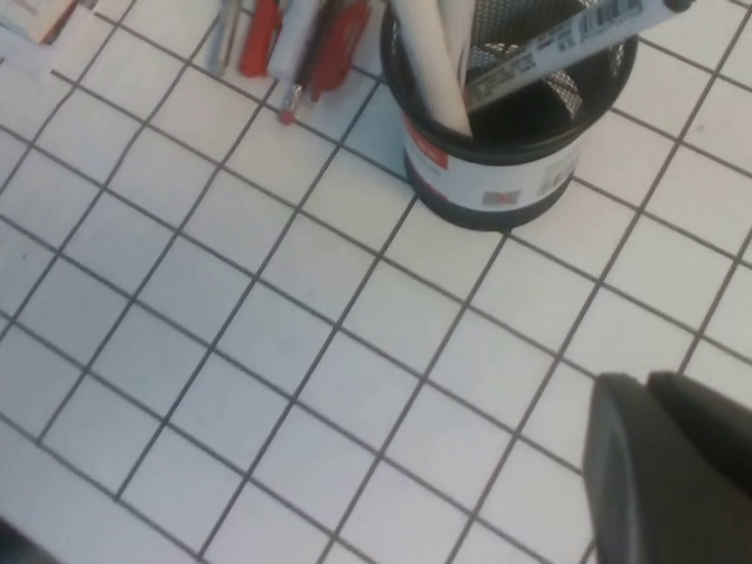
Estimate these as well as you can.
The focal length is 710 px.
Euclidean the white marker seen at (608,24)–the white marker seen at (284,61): 0.182 m.
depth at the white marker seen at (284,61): 0.365 m.
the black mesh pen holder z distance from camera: 0.256 m.
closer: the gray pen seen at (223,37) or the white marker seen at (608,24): The white marker.
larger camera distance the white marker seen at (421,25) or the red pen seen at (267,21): The red pen.
